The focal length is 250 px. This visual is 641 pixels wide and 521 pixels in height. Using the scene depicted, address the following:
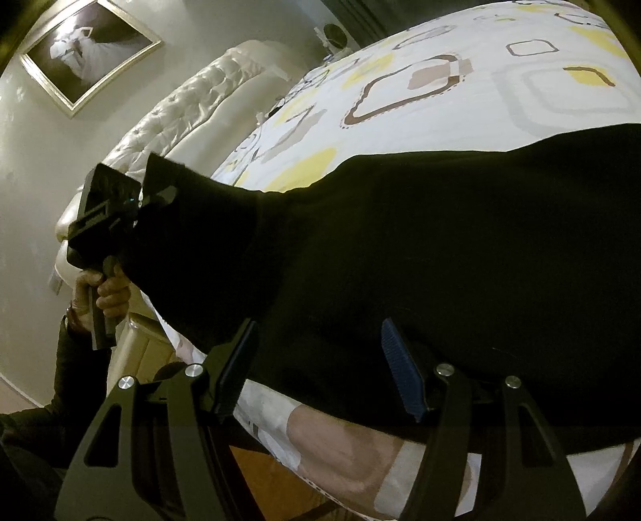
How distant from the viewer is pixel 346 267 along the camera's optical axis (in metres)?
0.182

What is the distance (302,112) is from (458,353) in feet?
2.969

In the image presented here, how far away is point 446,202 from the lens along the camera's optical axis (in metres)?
0.155

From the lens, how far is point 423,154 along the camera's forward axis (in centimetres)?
19.7

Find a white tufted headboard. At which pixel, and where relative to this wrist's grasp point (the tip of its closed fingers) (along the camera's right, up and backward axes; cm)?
(192, 116), offset (-72.5, 83.1, -92.9)

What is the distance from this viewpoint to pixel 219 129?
1115 millimetres

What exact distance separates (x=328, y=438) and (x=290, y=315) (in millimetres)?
99

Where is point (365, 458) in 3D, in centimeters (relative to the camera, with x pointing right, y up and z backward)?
(2.4, -11.4, -10.5)

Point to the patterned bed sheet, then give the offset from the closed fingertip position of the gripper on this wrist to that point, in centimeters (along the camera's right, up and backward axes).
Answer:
(460, 104), offset (17.3, 23.2, -9.9)

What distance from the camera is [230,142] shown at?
3.781 ft

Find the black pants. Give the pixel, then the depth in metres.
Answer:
[440, 249], 0.142 metres

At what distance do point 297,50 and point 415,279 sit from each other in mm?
2202

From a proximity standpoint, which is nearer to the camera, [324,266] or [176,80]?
[324,266]

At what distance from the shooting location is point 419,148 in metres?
0.233

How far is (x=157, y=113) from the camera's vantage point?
0.957 meters

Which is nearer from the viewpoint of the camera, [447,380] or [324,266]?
[447,380]

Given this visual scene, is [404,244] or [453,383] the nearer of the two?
[453,383]

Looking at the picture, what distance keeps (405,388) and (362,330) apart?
0.071 metres

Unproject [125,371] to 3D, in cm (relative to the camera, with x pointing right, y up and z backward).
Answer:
(-94.6, -53.9, -80.1)

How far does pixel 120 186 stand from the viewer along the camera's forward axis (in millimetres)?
233
